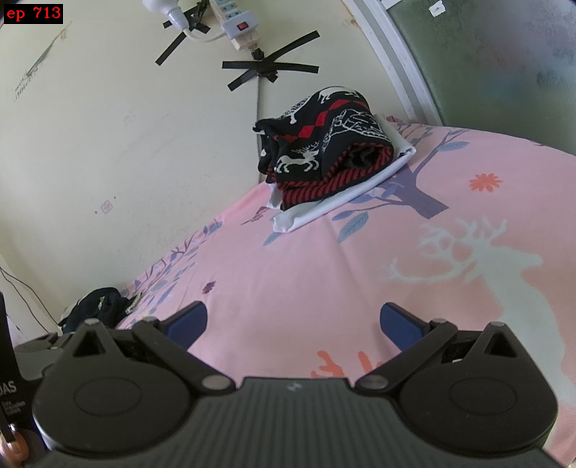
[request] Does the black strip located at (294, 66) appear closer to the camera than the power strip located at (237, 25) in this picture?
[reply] no
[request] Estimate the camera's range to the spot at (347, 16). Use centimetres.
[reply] ~43.0 centimeters
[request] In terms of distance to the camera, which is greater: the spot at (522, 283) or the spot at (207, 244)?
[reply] the spot at (207, 244)
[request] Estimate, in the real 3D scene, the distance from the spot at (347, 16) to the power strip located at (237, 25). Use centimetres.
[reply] ~25.1 centimeters
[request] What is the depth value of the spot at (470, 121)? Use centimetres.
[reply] ~37.2 centimeters
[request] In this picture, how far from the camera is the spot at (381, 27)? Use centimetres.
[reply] ~38.6 centimeters
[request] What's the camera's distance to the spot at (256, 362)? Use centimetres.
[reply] ~18.4 centimeters
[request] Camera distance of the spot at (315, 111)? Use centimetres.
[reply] ~35.4 centimeters
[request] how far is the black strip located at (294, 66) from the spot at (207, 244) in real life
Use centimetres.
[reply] ~40.4 centimeters
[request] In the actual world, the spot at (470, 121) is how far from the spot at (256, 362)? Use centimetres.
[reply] ~49.7 centimeters
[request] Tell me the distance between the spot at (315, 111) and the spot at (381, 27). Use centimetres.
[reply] ~27.7 centimeters
